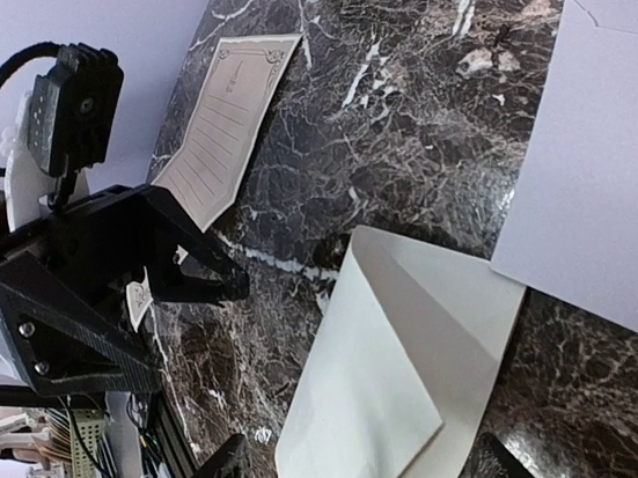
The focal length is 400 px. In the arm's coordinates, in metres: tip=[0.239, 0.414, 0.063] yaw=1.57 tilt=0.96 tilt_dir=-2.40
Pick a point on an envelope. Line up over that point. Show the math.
Envelope: at (623, 222)
Going straight down, the gripper lands at: (463, 420)
Error right in the picture ~ 0.061 m
Error up in the picture ~ 0.060 m
Picture right, in the arm's axes = (cos(yaw), sin(yaw)) = (cos(1.57), sin(1.57)) = (0.001, 1.000)
Picture up, in the arm's axes = (-sin(yaw), cos(yaw)) = (-1.000, 0.001)
Move = error right * picture right + error up * picture up = 0.061 * (0.001, 1.000) + 0.060 * (-1.000, 0.001) = (-0.060, 0.061) m
Goal = tip + move = (0.239, 0.414) + (-0.060, 0.061) = (0.179, 0.475) m
Length of the move = sqrt((-0.060)**2 + 0.061**2) = 0.086 m
Lined up to begin with (within 0.02 m)? 0.086 >= 0.02, so no
